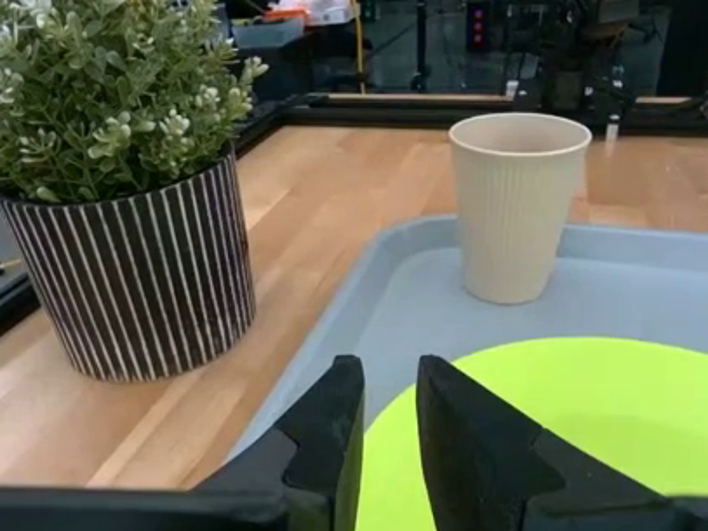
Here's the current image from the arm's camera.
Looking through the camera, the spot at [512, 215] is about 354 millimetres away.
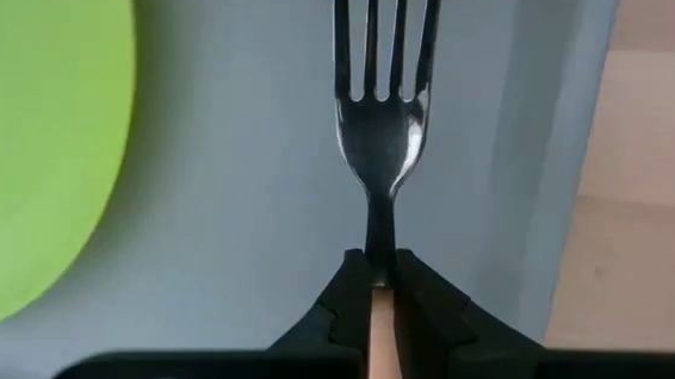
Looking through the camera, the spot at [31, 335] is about 180 millimetres away.
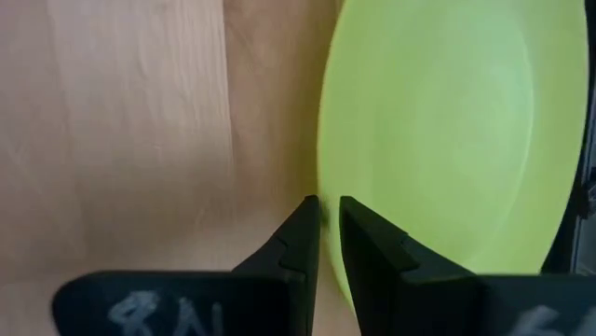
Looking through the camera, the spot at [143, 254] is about 95 millimetres away.
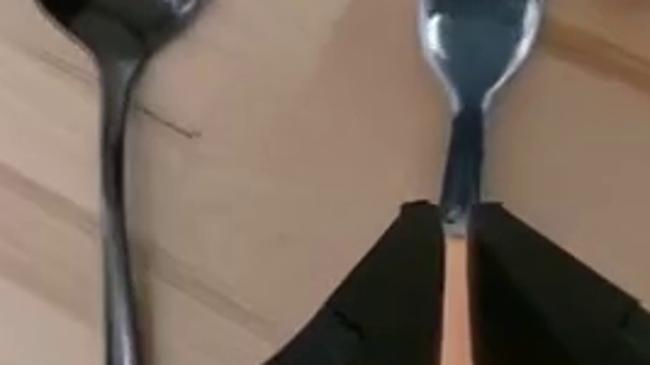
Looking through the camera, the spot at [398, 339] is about 67 millimetres away.
